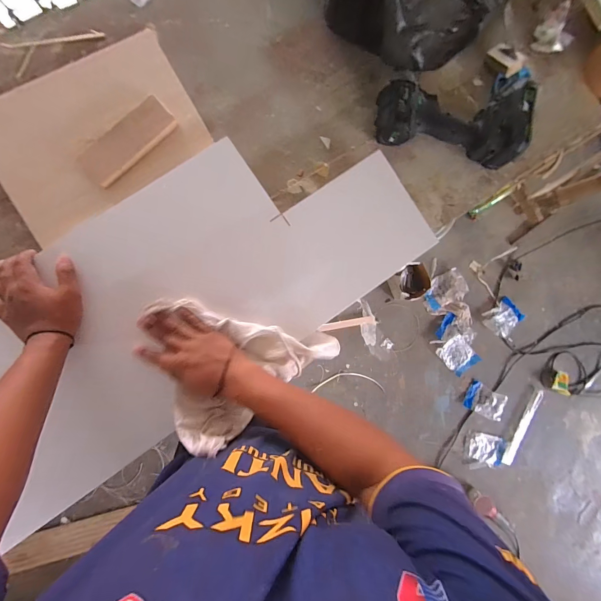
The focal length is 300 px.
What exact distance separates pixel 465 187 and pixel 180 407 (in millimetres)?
599

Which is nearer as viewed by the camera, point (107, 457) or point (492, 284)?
point (107, 457)

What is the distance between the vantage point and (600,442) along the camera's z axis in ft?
4.894

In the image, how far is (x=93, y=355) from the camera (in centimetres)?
43.5

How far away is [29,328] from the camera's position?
1.292ft

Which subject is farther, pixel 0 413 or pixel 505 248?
pixel 505 248

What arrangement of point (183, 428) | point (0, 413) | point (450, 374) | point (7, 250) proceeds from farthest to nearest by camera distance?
point (450, 374), point (7, 250), point (183, 428), point (0, 413)

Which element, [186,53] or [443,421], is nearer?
[186,53]

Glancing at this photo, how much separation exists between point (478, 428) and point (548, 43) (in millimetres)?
1426

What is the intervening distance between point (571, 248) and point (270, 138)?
1594 millimetres

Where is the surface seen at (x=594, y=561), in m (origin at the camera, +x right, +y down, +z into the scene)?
(1.490, 1.323, 1.533)

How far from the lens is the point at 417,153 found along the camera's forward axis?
0.542m

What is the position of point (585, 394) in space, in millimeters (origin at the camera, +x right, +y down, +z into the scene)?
(1390, 459, 1476)

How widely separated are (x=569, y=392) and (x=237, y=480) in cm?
179.2

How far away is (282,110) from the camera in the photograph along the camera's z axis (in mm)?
515

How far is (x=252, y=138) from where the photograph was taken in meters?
0.501

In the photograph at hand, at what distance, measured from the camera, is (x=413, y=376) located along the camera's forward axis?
1.386 meters

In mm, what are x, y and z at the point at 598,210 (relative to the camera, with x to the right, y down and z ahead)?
(1331, -403, 1353)

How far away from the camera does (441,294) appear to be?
1.404 metres

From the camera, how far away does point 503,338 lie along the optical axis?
140.3 centimetres

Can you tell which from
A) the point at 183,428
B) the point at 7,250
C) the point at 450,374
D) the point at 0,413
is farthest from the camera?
the point at 450,374

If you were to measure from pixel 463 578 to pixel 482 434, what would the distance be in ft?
4.891

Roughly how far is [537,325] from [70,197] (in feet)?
5.958
